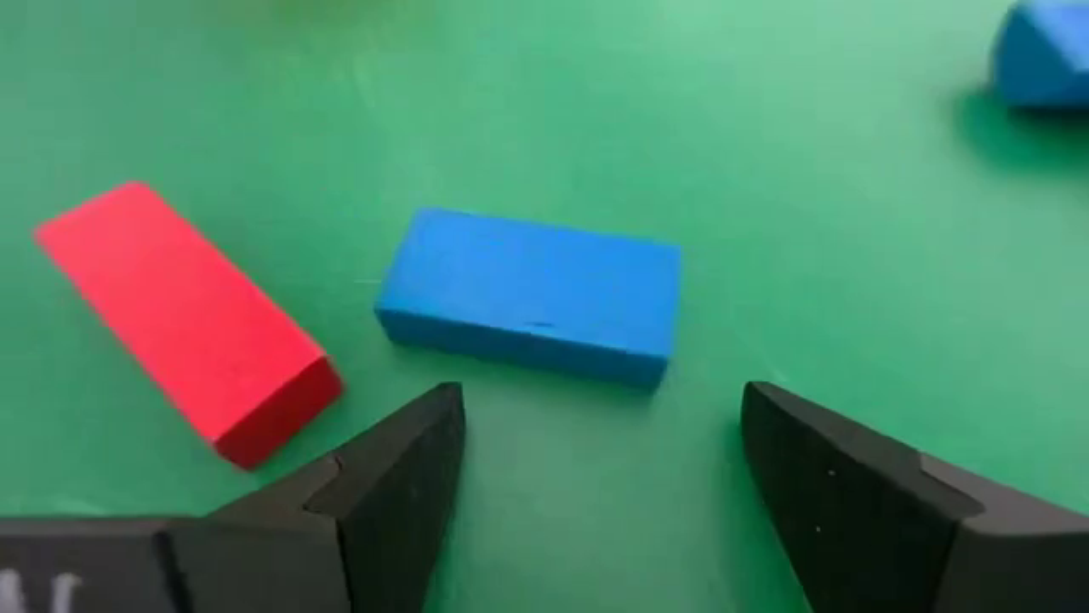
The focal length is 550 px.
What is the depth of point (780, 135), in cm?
16.7
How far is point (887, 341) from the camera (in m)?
0.124
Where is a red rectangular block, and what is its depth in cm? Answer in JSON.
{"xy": [184, 319], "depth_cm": 10.8}
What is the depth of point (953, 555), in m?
0.057
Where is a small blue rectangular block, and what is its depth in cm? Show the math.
Location: (530, 298)
Edges: (391, 266), (672, 321)
Size in pixels = √((672 - 391)² + (321 - 266)²) = 286 px
Real size ≈ 5.9 cm
Depth = focal length × real size / size in pixels = 550 × 5.9 / 286 = 11.3 cm
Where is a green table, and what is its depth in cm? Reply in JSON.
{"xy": [509, 103], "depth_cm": 17.6}
